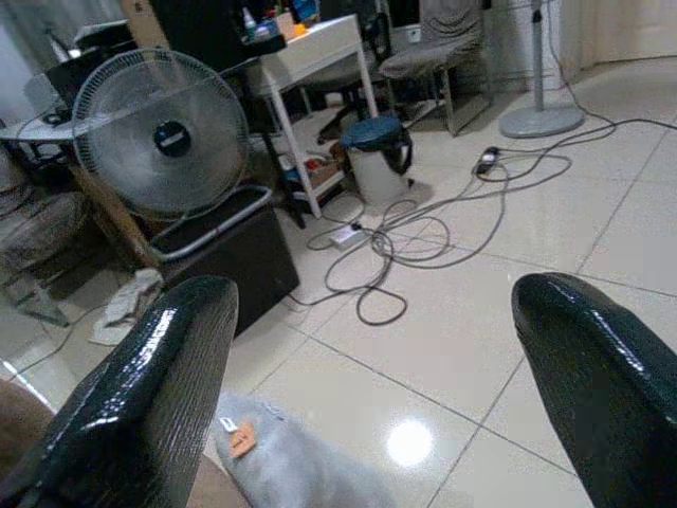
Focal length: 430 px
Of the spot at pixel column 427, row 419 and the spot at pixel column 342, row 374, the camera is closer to the spot at pixel column 427, row 419.
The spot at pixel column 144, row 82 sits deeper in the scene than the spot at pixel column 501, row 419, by 21.5 centimetres.
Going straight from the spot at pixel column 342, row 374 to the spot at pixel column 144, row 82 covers 90.8 centimetres.
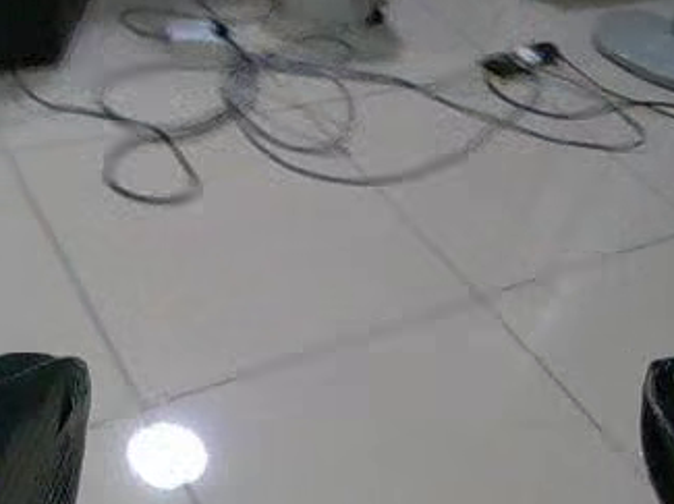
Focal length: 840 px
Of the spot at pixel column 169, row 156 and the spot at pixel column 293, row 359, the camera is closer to the spot at pixel column 293, row 359.
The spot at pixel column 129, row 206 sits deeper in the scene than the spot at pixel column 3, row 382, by 116.8 centimetres.
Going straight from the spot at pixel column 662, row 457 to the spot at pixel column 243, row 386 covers 96.1 centimetres.
